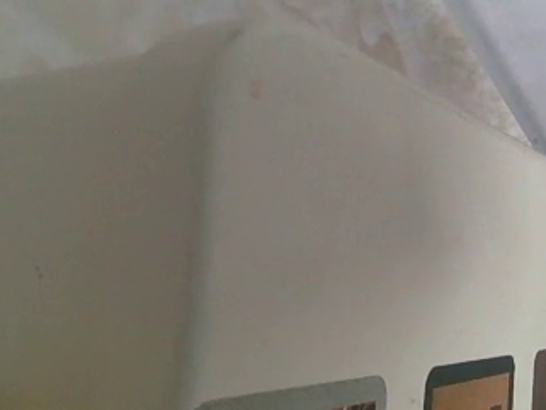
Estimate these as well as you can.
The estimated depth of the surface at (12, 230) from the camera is 0.094 meters.
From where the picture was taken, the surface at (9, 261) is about 0.093 meters away.
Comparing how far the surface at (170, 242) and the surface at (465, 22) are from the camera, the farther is the surface at (465, 22).
